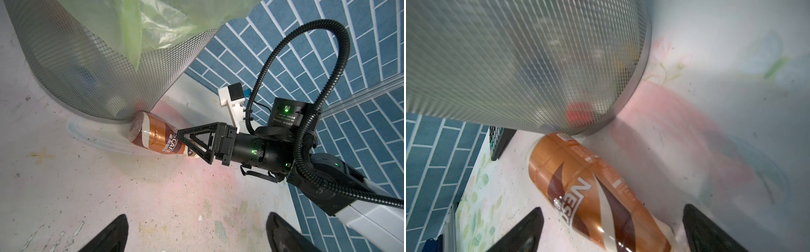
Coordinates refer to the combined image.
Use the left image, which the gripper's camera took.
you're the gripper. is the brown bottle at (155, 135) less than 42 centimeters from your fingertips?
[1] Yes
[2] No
[1]
